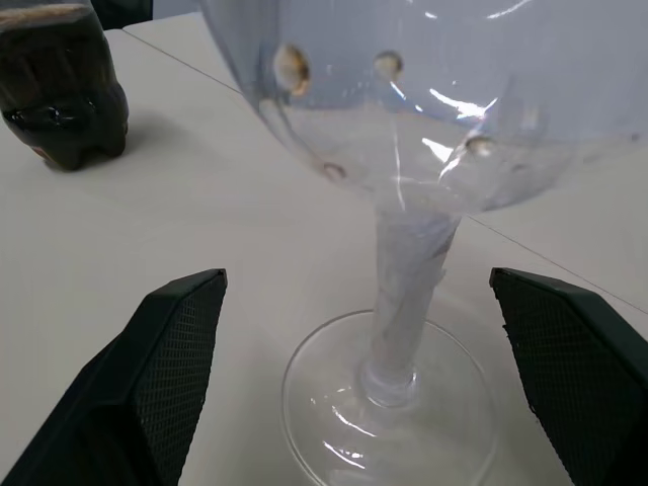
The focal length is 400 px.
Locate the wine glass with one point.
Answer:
(404, 304)

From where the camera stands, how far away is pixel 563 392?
0.236 ft

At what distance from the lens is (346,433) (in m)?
0.125

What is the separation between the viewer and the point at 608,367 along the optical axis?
0.062 meters

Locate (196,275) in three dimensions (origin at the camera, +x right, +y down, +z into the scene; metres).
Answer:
(-0.029, 0.008, 0.094)

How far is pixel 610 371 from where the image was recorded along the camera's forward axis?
0.200ft

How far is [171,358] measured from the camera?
66 millimetres

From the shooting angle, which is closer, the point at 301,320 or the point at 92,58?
the point at 301,320

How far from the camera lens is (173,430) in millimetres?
66

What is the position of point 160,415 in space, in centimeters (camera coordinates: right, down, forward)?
(-2.5, 2.7, 6.2)

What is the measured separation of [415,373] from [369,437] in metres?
0.028

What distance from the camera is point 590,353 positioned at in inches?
2.56

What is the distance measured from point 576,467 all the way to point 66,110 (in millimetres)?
260

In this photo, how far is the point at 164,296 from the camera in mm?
74

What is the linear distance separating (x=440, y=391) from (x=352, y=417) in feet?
0.102

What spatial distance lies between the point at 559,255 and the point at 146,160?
0.240m

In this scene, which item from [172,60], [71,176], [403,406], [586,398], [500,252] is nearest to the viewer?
[586,398]

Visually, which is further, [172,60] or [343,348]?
[172,60]
